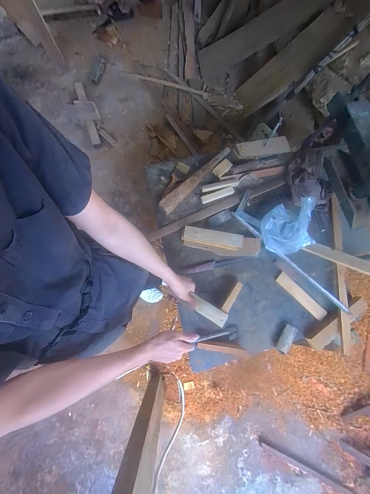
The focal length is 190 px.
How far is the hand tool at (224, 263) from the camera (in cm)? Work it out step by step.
Edge pixels: (182, 274), (259, 254)
Actual size across the line of sight ≈ 31.6 cm
Size in the image = √((259 − 182)² + (274 − 254)²) = 80 px
Distance from the camera = focal length × actual size ÷ size in the image = 190 × 31.6 ÷ 80 = 75.0 cm
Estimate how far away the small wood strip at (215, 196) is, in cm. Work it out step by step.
Edge pixels: (201, 201), (234, 189)
Actual size across the line of sight ≈ 15.1 cm
Size in the image = √((234 − 201)² + (201 − 189)²) = 35 px
Distance from the camera = focal length × actual size ÷ size in the image = 190 × 15.1 ÷ 35 = 82.0 cm
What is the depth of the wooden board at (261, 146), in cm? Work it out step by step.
Edge pixels: (234, 153), (288, 143)
Actual size across the line of sight ≈ 25.1 cm
Size in the image = √((288 − 234)² + (153 − 143)²) = 55 px
Distance from the camera = focal length × actual size ÷ size in the image = 190 × 25.1 ÷ 55 = 86.7 cm
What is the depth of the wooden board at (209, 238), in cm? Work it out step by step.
Edge pixels: (182, 235), (242, 243)
Actual size across the line of sight ≈ 23.8 cm
Size in the image = √((242 − 182)² + (243 − 235)²) = 61 px
Distance from the camera = focal length × actual size ÷ size in the image = 190 × 23.8 ÷ 61 = 74.1 cm
